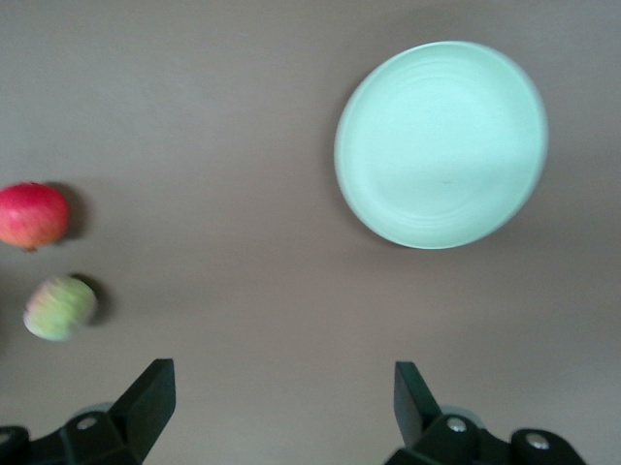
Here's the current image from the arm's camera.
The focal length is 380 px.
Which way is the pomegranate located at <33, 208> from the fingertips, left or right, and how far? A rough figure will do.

left: 30 cm

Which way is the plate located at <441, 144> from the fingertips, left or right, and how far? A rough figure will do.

right: 16 cm

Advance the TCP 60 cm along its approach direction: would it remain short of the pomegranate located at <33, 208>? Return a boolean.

false

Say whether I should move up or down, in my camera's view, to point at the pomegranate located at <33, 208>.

up

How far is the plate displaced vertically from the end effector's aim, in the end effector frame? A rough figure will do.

up: 13 cm

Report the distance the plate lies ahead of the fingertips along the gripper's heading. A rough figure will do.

approx. 28 cm

